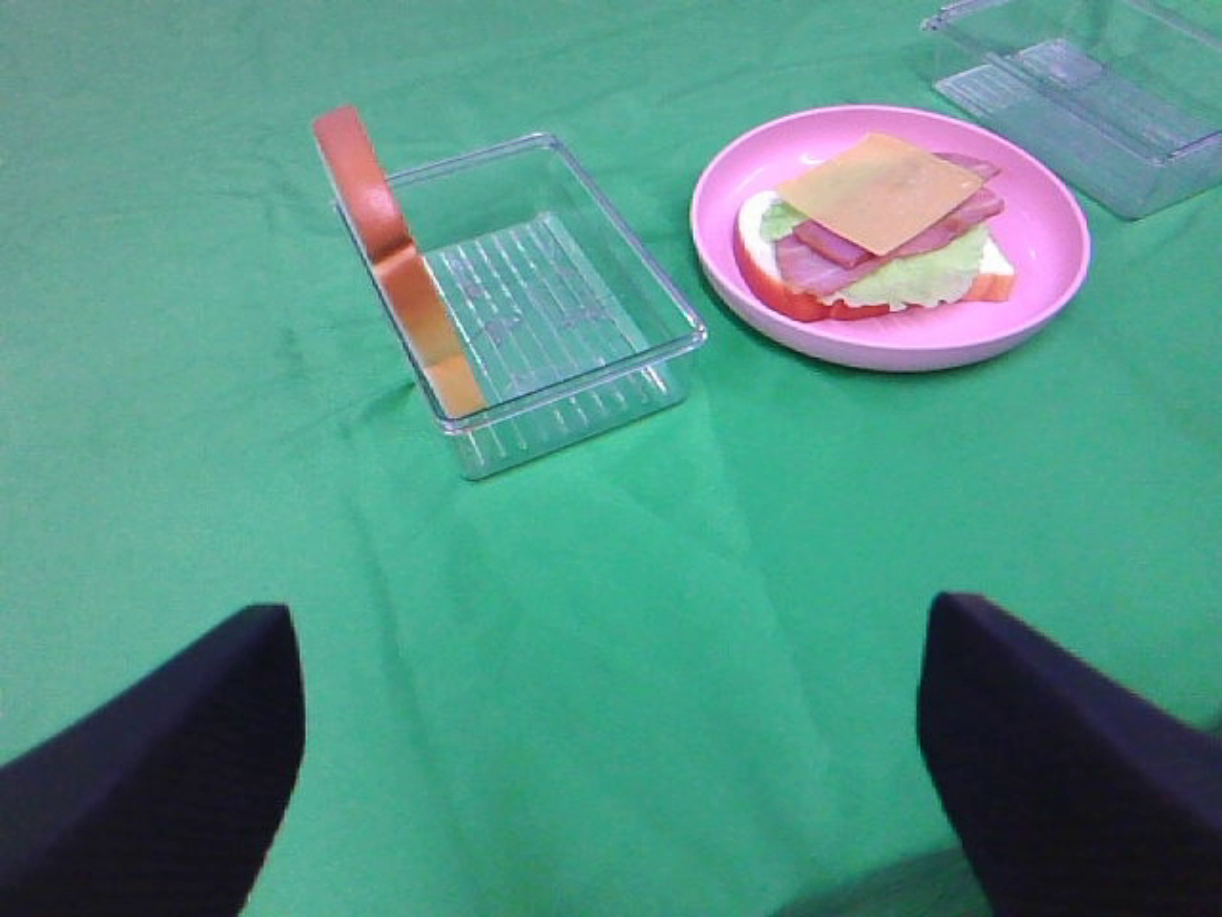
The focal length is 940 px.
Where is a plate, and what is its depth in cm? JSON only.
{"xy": [1041, 234], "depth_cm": 52.6}
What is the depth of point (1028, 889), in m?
0.096
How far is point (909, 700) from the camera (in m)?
0.371
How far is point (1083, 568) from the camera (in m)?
0.407
